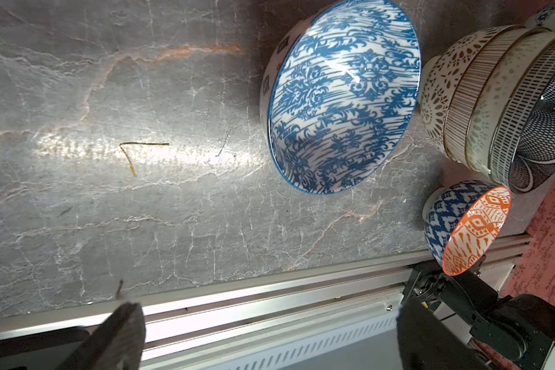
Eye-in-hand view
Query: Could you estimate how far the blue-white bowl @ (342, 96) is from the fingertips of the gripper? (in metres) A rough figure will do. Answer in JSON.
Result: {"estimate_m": 0.18}
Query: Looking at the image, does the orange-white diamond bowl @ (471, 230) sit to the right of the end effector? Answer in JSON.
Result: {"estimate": true}
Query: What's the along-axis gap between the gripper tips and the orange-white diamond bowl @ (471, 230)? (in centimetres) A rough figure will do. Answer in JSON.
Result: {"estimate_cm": 25}
